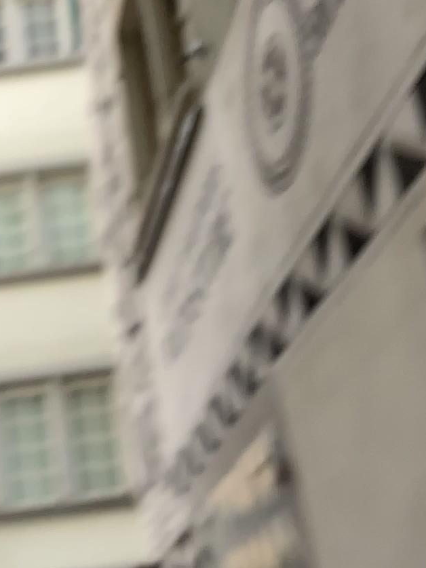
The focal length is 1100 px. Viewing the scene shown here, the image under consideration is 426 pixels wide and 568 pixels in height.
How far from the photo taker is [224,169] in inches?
174

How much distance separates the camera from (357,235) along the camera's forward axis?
3.26 meters

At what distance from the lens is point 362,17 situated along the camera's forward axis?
121 inches

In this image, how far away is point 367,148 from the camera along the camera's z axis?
121 inches

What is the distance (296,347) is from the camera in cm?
378

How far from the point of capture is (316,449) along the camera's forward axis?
3.60 metres

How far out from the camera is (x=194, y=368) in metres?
4.86
